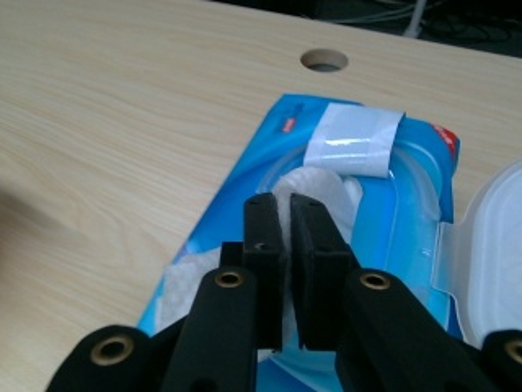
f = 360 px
If a printed copy of the photo were rotated by 180 degrees once, where would the white seal strip be, left or right?
=> Left.
If a hand at the photo's centre retreats from the white seal strip, does it go right or left?
=> Left.
